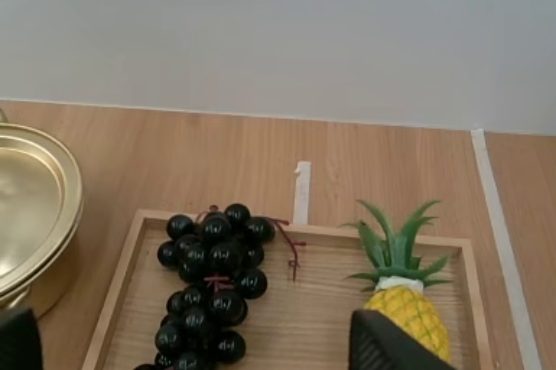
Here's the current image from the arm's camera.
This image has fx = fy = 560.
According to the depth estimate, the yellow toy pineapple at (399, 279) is 363 mm from the camera.
